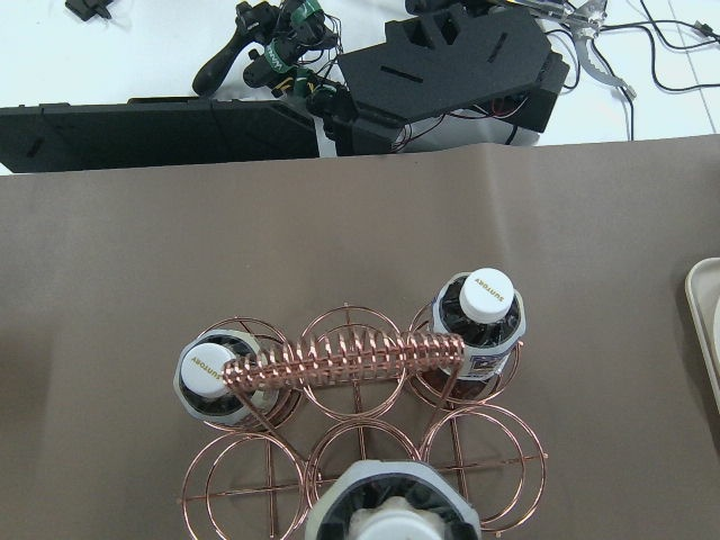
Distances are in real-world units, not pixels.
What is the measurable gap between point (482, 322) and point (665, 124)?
1.870 ft

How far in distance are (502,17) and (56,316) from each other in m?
0.603

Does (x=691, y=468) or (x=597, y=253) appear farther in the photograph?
(x=597, y=253)

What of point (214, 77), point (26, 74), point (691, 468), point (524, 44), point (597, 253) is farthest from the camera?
point (26, 74)

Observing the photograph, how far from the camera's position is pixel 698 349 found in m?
0.514

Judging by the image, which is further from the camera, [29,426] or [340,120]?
[340,120]

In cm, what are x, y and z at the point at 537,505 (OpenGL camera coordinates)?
(15.7, -20.7, -46.5)

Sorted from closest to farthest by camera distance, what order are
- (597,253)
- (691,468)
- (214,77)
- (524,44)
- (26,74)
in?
(691,468) → (597,253) → (524,44) → (214,77) → (26,74)

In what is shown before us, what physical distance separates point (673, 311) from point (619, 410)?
0.120m

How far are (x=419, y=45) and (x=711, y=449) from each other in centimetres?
52.6

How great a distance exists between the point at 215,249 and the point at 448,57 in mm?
340

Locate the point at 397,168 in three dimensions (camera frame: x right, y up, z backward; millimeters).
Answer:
(42, 118, -588)

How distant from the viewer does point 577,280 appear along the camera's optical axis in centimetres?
54.1

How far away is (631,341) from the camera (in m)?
0.517

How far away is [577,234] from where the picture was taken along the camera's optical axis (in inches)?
21.98

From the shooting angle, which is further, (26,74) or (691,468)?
(26,74)

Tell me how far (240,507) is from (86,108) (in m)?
0.443

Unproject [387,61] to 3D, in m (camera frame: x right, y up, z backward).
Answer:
(0.031, 0.243, -0.599)

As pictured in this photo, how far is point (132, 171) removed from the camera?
59.1 centimetres

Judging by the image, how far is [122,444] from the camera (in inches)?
19.30

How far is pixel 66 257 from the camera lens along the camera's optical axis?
0.557 metres

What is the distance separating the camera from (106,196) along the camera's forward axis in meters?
0.581

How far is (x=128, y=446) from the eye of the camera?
490 millimetres
